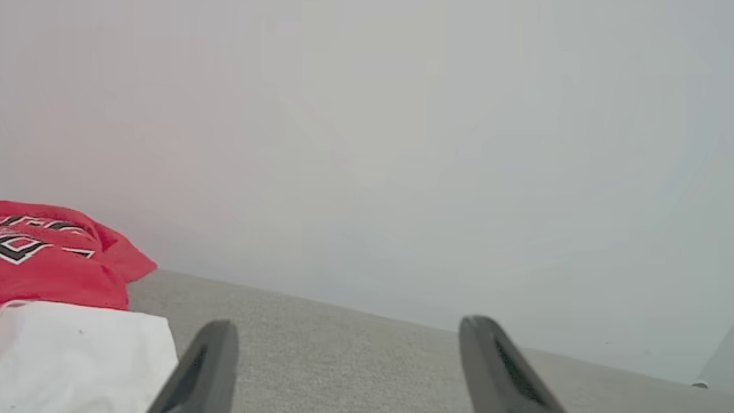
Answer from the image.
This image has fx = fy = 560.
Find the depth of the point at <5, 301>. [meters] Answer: 0.316 m
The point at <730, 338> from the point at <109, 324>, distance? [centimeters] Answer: 84.1 cm
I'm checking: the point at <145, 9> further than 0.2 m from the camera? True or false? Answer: true
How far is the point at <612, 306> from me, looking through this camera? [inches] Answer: 29.4 in
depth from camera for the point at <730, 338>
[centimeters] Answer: 79.9 cm
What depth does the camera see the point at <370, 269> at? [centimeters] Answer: 67.3 cm
